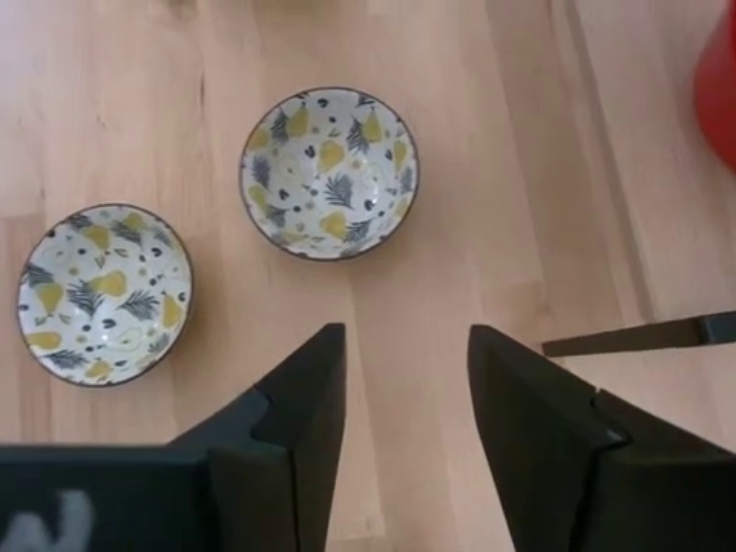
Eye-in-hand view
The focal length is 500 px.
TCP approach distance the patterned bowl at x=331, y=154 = 0.30 meters.
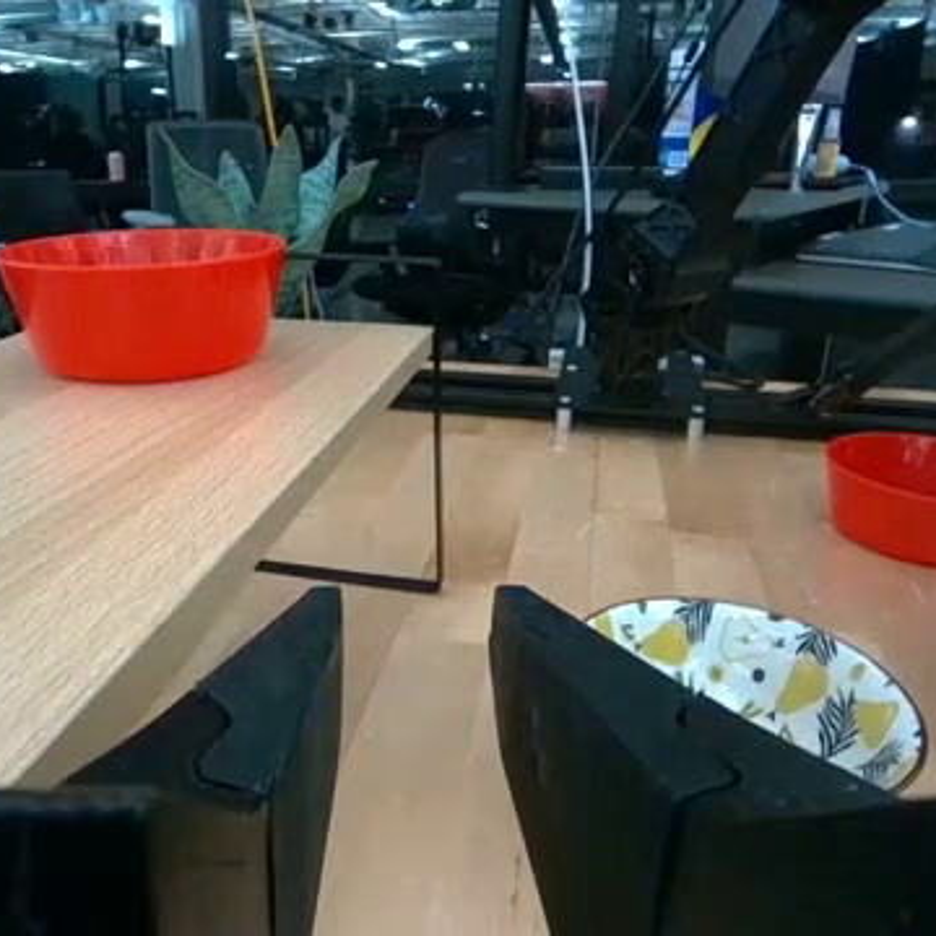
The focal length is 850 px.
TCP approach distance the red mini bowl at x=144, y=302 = 0.22 meters.
